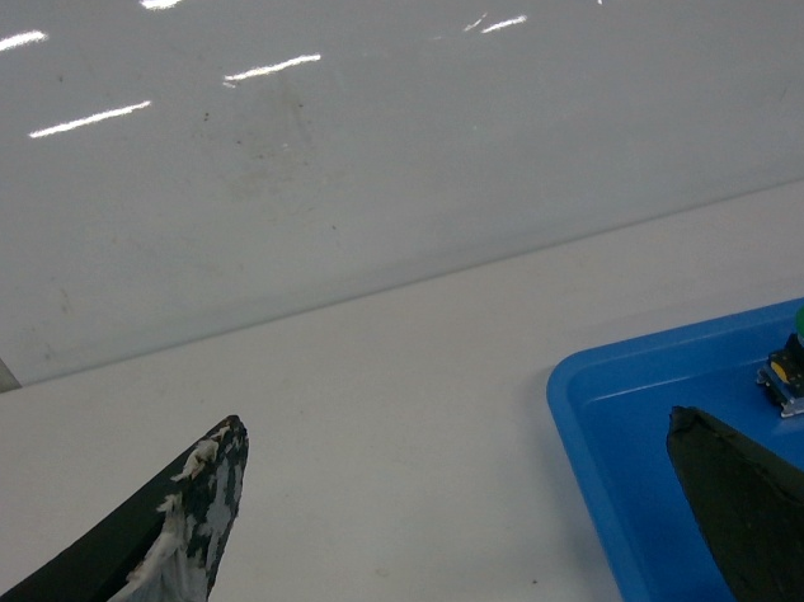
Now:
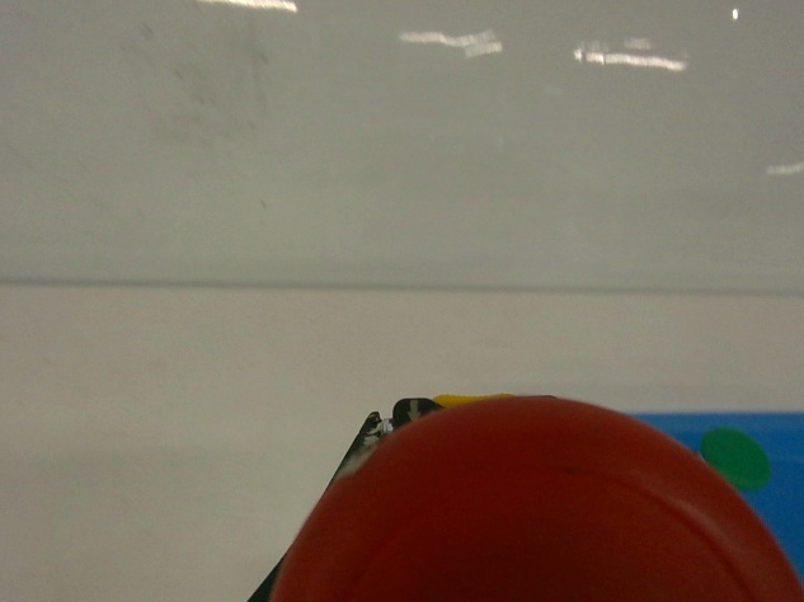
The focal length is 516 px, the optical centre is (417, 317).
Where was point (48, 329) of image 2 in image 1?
[196, 378]
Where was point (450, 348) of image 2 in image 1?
[532, 307]
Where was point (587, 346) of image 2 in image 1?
[668, 269]
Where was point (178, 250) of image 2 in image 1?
[277, 289]
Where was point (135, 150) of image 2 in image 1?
[222, 215]
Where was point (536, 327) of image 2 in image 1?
[611, 266]
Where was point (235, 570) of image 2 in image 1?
[387, 533]
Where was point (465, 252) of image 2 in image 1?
[524, 217]
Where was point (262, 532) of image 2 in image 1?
[402, 499]
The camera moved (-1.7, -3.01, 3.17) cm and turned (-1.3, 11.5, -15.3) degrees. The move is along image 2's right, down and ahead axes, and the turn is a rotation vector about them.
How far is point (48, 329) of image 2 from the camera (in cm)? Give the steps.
In image 1: (196, 378)
Lens distortion: small
Without the rotation = (196, 378) rotated by (1.3, -11.5, 15.3) degrees = (53, 290)
Shift in y = 290 - 329 = -39 px
Pixels from centre = 290 - 317 = -27 px
Depth = (focal length × move down - pixels from centre × move ahead) / shift = (516 × (-3.01) - (-27) × 3.17) / (-39) = (-1553.16 - (-85.59)) / (-39) = -1467.57 / (-39) = 37.6 cm
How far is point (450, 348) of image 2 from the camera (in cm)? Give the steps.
In image 1: (532, 307)
Lens distortion: small
Without the rotation = (532, 307) rotated by (1.3, -11.5, 15.3) degrees = (428, 312)
Shift in y = 312 - 348 = -36 px
Pixels from centre = 312 - 317 = -5 px
Depth = (focal length × move down - pixels from centre × move ahead) / shift = (516 × (-3.01) - (-5) × 3.17) / (-36) = (-1553.16 - (-15.85)) / (-36) = -1537.31 / (-36) = 42.7 cm
